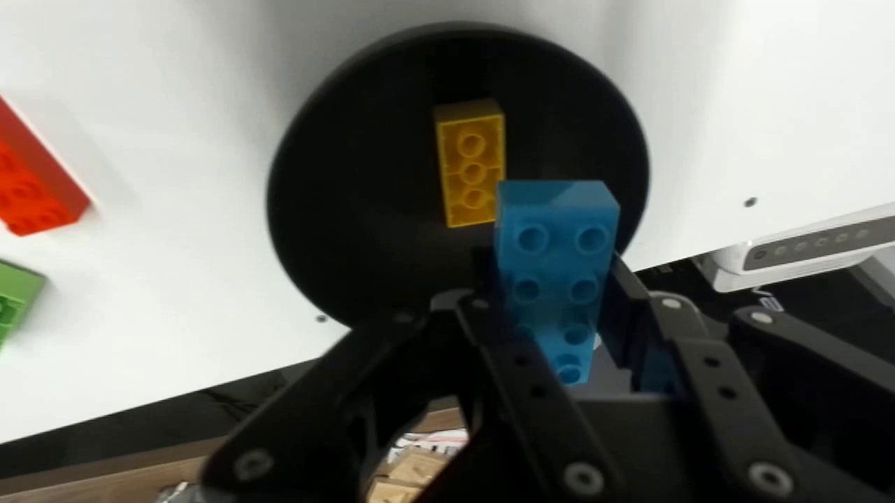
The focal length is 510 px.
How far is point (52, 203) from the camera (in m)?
0.248
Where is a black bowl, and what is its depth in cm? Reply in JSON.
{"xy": [349, 175], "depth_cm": 26.2}
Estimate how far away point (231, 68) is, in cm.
23.7
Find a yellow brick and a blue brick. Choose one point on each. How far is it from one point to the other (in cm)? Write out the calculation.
Yellow brick: at (474, 175), depth ~ 24.7 cm
Blue brick: at (553, 258), depth ~ 14.5 cm
Gap across the image ~ 4.3 cm
Depth gap = 24.7 - 14.5 = 10.2 cm
Total distance = sqrt(gap across the image**2 + depth gap**2) = sqrt(4.3**2 + 10.2**2) = 11.1 cm
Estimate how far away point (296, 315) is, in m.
0.339
